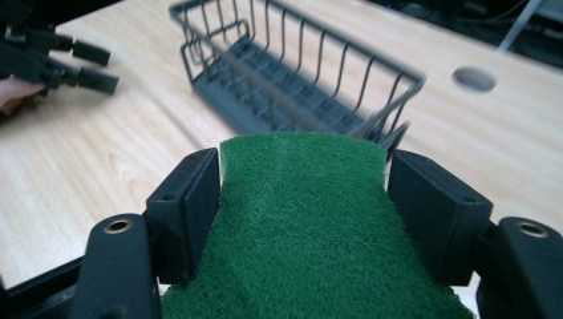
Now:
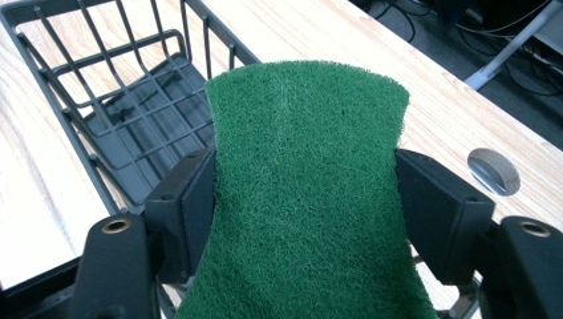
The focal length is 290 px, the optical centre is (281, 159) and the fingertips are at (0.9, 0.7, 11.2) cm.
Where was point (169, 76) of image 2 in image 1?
[242, 46]
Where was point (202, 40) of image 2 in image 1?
[264, 25]
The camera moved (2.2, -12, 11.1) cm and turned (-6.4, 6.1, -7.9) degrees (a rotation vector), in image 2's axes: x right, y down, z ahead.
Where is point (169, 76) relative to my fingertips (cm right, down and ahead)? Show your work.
In image 1: (242, 46)
Lens distortion: small
Without the rotation = (242, 46) rotated by (6.4, -6.1, 7.9) degrees = (227, -3)
Disparity in y = -3 - 76 = -79 px
Pixels from centre = -3 - 159 = -162 px
Depth = (focal length * move down - pixels from centre * move ahead) / disparity = (290 * (-12) - (-162) * 11.1) / (-79) = (-3480 - (-1798.2)) / (-79) = -1681.8 / (-79) = 21.3 cm
Right of the camera = (x - centre x) * depth / focal length = (169 - 281) * 21.3 / 290 = -8.2 cm
Down from the camera = (y - centre y) * depth / focal length = (76 - 159) * 21.3 / 290 = -6.1 cm
From the fingertips = (right, down, depth) - fingertips = (-8.2, -6.1, 21.3) - (0.9, 0.7, 11.2) = (-9.1, -6.8, 10.1) cm
If I closed now, would that point be between the fingertips? no
